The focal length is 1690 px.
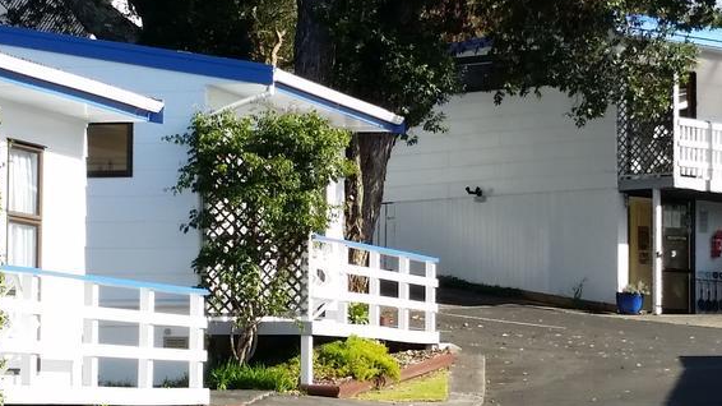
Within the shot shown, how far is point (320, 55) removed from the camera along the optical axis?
2531cm

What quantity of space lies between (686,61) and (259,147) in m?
10.6

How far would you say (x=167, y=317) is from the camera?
1679 centimetres

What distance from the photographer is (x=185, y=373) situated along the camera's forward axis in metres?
19.4

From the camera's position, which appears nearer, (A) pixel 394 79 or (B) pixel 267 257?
(B) pixel 267 257

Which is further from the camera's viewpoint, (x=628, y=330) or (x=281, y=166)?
(x=628, y=330)

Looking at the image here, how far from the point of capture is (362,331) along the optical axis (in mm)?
21656

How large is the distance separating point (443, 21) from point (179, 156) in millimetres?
9198

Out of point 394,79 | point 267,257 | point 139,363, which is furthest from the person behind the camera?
point 394,79

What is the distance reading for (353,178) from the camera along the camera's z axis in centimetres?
2606

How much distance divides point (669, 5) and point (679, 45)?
2.35 meters

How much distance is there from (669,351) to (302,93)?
7.09 metres

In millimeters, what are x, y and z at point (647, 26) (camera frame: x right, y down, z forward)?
(4704, -2904, 27654)

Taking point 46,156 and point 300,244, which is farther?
point 300,244

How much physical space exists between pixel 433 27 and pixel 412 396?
8918 mm

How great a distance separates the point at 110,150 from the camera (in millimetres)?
20759

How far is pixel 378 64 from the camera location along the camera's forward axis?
25.8 meters

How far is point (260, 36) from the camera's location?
96.5 ft

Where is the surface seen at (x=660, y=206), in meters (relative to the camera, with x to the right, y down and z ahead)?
(5.66, 0.06, 31.86)

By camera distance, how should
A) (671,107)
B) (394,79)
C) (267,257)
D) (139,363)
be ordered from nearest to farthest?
(139,363) < (267,257) < (394,79) < (671,107)

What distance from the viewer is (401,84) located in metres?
25.8

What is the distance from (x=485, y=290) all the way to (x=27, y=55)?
1525 cm

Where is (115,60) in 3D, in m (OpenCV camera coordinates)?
(-2.94, -1.71, 20.50)
